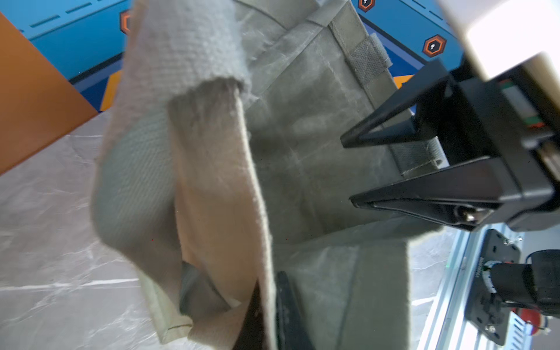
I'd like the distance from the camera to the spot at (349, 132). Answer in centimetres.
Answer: 16.7 centimetres
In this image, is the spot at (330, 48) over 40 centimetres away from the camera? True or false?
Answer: false
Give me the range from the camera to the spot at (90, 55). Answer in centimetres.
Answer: 31.8 centimetres
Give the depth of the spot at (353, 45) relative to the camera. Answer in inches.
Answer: 7.9 inches
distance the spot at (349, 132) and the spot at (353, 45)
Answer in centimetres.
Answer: 9.8 centimetres
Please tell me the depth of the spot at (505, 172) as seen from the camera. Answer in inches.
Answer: 3.9 inches
